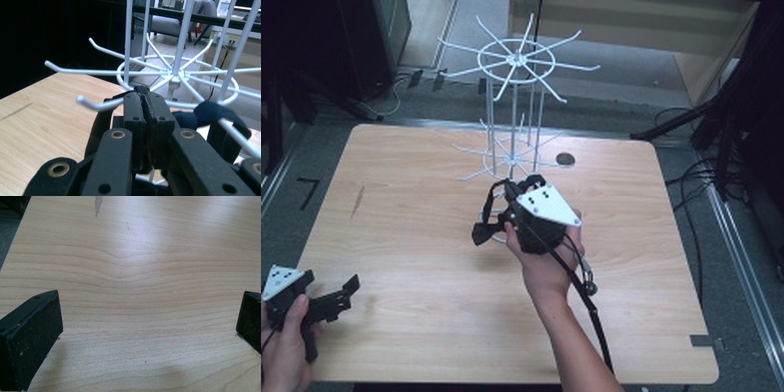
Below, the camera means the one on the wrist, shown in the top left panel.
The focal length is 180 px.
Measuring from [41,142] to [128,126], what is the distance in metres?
0.311

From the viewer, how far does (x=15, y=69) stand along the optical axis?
1.121 m

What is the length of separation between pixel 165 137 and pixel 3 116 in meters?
0.423

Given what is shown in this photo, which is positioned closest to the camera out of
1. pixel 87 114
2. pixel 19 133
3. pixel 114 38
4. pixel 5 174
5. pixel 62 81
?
pixel 5 174

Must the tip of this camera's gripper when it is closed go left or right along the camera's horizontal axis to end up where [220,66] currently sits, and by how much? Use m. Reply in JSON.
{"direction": "right", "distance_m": 0.668}

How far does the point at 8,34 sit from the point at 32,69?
10.94 inches

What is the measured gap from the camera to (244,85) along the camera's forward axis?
1352 mm

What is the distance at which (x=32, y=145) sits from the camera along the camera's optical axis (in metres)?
0.324

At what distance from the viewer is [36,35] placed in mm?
1168

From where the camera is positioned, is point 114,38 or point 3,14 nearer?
point 3,14

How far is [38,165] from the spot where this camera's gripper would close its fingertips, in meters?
0.263

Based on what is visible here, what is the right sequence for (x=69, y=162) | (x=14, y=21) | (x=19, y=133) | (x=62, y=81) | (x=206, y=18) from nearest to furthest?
(x=69, y=162) < (x=19, y=133) < (x=62, y=81) < (x=206, y=18) < (x=14, y=21)

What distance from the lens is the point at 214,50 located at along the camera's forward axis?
1.320 meters

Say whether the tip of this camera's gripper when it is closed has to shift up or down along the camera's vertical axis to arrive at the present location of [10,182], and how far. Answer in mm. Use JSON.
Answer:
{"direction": "down", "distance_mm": 122}

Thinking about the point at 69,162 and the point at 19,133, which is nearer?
the point at 69,162

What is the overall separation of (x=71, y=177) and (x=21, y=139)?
13.56 inches

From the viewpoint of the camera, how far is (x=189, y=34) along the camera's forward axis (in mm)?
3580

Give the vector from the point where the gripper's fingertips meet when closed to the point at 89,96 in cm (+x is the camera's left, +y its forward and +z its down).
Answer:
(11.8, 36.3, -1.2)

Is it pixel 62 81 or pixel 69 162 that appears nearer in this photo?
pixel 69 162

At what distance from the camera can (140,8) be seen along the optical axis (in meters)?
1.031

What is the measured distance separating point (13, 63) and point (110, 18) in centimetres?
69.4

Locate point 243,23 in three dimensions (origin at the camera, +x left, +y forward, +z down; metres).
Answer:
(-0.552, 0.869, -0.365)

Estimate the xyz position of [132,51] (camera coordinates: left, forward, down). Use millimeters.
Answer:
(-18, 1623, -429)

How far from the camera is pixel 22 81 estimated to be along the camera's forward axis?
1.195 m

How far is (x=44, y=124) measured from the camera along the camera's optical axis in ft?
1.220

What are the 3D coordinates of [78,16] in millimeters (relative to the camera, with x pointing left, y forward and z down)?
(386, 1286, -595)

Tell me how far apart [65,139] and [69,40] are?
118.3 cm
